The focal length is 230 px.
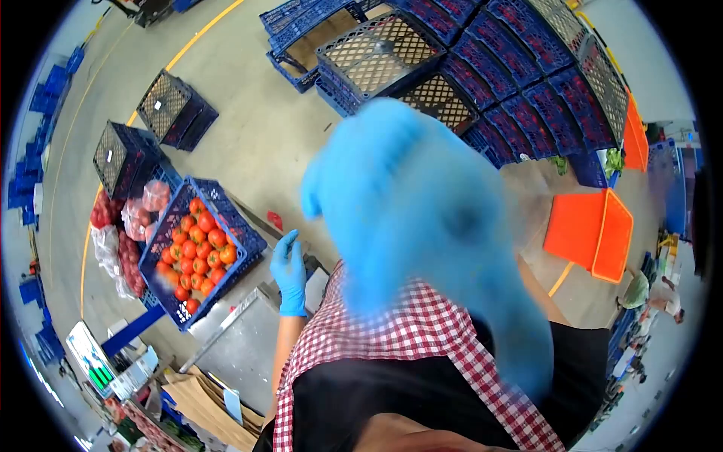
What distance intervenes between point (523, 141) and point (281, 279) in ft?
3.977

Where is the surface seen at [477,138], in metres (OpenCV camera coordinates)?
(0.709, -0.498, 1.160)

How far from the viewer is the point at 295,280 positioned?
1.299 ft

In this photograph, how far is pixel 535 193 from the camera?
129.1 centimetres

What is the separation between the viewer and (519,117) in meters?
0.781

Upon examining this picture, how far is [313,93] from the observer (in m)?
1.237

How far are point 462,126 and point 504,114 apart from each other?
23.9cm

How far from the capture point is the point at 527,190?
129.6 cm

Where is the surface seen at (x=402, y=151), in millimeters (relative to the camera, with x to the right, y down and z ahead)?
(217, -346, 1058)

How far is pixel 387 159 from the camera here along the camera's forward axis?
1.099m

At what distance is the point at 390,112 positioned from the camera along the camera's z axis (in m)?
1.009

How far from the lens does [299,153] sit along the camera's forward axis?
4.460 ft

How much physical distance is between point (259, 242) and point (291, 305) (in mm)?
420

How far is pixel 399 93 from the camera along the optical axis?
0.957 metres

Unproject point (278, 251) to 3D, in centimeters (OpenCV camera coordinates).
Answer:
(-14.9, 5.3, 42.5)
